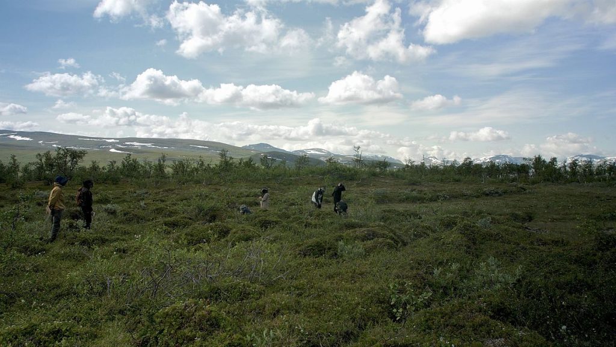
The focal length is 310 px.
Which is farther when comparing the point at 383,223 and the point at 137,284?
the point at 383,223

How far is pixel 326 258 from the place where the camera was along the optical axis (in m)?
10.9

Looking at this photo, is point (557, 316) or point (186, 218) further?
point (186, 218)

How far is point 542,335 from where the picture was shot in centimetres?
577

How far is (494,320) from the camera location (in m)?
6.17

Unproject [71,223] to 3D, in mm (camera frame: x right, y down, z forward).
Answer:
(-10928, 2319, 14375)

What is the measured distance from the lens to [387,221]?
18203 mm

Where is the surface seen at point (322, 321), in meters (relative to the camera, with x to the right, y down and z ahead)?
(0.29, 3.07, 6.44)

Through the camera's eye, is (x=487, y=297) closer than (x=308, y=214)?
Yes

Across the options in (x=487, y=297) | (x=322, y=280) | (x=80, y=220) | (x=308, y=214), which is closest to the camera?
(x=487, y=297)

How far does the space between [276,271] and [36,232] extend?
420 inches

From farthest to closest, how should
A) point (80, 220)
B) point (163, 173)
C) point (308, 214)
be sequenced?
1. point (163, 173)
2. point (308, 214)
3. point (80, 220)

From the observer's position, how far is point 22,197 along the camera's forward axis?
9.51 meters

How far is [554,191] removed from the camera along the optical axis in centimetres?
3372

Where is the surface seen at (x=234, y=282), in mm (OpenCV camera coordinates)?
(-1869, 2776, 7961)

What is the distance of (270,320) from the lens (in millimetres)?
6461

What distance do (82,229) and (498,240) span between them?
1749 centimetres

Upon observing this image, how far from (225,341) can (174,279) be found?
3.09m

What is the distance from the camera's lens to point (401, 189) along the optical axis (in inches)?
1526

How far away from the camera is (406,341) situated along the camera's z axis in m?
5.54

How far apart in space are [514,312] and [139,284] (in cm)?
850

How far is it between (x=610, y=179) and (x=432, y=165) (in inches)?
1079

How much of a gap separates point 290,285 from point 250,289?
1.12 m
